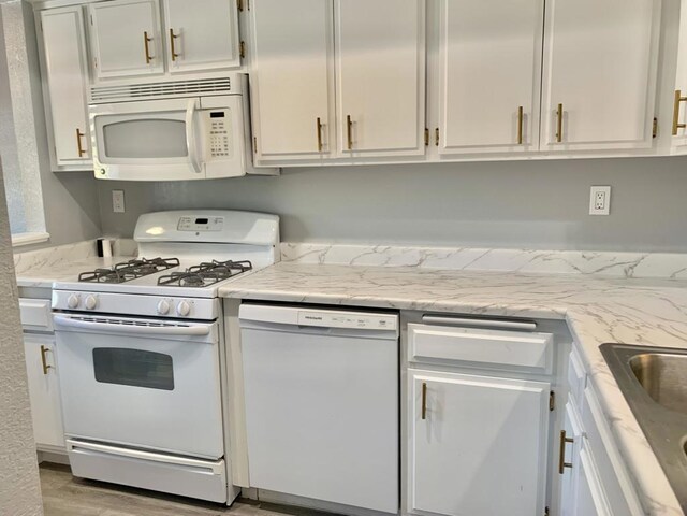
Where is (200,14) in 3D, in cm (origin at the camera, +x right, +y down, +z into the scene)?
(-63, -107, 232)

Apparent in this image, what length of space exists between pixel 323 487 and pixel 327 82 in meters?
1.66

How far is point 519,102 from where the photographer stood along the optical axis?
1998mm

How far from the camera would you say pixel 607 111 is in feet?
6.28

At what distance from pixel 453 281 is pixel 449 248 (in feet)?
0.91

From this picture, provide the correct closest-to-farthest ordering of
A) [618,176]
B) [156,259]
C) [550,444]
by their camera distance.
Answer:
[550,444] < [618,176] < [156,259]

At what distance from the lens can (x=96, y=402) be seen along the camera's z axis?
2326 millimetres

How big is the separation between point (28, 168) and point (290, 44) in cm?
154

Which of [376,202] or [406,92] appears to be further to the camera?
[376,202]

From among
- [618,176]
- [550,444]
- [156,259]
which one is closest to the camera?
[550,444]

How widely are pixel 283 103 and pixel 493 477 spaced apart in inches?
66.8

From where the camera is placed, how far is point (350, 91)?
7.20 ft

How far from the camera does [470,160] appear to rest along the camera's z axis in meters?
2.11

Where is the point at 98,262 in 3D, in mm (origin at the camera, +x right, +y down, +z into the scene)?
(-1307, 26, 2820)

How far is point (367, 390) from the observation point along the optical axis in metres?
1.99

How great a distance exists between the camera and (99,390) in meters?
2.31

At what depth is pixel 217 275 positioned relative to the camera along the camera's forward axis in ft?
7.52

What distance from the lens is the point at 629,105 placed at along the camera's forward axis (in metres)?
1.89

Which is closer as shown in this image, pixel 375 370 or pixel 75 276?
pixel 375 370

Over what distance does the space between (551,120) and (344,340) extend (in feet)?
3.70

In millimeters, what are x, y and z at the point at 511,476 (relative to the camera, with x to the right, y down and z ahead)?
(590, 768, 1859)

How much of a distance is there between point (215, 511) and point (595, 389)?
5.71ft

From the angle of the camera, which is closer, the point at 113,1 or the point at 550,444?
the point at 550,444
